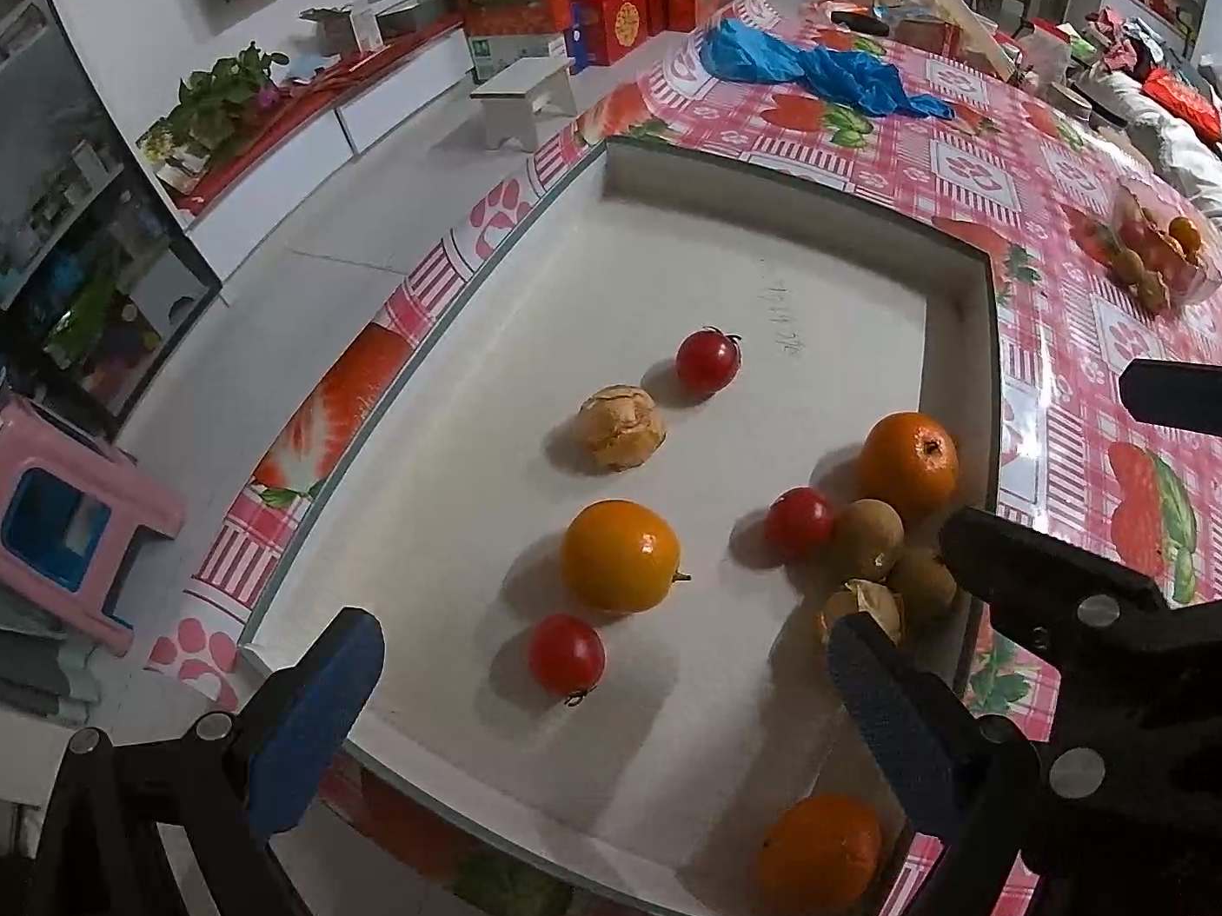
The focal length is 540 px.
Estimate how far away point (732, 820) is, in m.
0.136
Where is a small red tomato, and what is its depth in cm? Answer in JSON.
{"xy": [565, 651], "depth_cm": 14.7}
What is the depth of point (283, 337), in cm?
104.6
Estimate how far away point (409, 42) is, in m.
1.223
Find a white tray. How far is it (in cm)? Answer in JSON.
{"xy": [647, 796], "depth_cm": 14.3}
